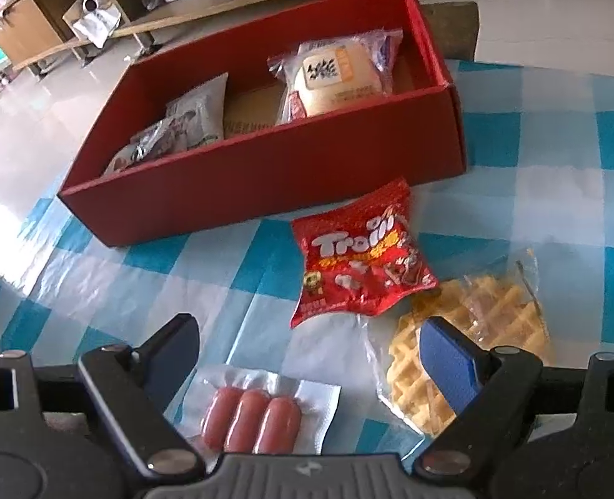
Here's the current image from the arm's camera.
(1) Give the depth of the sausage pack seen at [258, 413] relative to the camera. (in meters)
Solution: 0.233
(2) What is the Euclidean distance between the spot at pixel [153, 3] and the wrapped bun seen at [336, 79]? (in meters)
Solution: 1.151
(3) When you look at this photo, can you tell me which of the two, the red box seen at [280, 169] or the spot at pixel [153, 3], is positioned farther away from the camera that took it?
Solution: spot at pixel [153, 3]
(4) What's farther from the viewpoint: the red Trolli bag seen at [358, 263] or the spot at pixel [55, 171]?
Solution: spot at pixel [55, 171]
(5) Is the spot at pixel [278, 451] less than 0.3 m away from where the picture was taken? Reply YES or NO.
Solution: YES
(6) What distance is the wrapped bun seen at [336, 79] from the camera at? (in meters)
Solution: 0.281
(7) Looking at this photo, what's the depth of the spot at pixel [128, 115]? (in meters)
Solution: 0.407
